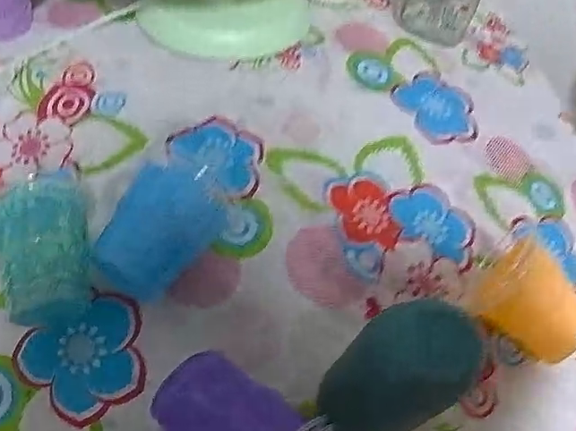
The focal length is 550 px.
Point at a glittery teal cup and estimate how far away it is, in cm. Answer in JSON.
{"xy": [39, 218], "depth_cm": 31.2}
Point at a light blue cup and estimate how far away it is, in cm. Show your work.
Location: (168, 218)
Endpoints: (121, 292), (205, 165)
Span in the image = sqrt((205 - 121)^2 + (292 - 165)^2) = 152 px
Actual span ≈ 9.3 cm
Depth = focal length * actual span / span in the image = 550 * 9.3 / 152 = 33.7 cm
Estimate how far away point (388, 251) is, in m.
0.382
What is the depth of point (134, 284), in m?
0.324
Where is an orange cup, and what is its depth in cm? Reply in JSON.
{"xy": [522, 294], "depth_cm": 30.9}
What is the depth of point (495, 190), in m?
0.419
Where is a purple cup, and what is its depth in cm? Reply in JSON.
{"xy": [228, 424], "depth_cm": 26.6}
